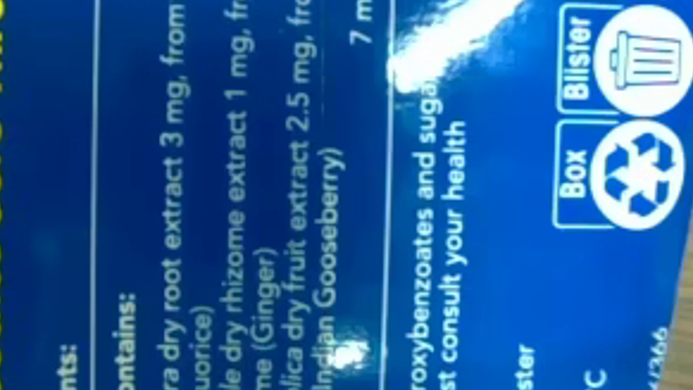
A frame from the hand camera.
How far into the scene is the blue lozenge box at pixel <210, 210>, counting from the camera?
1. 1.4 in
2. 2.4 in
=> 2
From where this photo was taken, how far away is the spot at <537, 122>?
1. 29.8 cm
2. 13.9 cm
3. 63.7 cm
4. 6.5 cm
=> 4
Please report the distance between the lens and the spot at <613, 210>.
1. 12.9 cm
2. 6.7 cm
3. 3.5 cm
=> 2
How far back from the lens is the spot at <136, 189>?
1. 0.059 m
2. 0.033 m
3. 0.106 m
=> 1
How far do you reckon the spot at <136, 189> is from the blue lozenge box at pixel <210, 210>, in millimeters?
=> 6 mm
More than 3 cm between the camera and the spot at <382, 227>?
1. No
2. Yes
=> 2
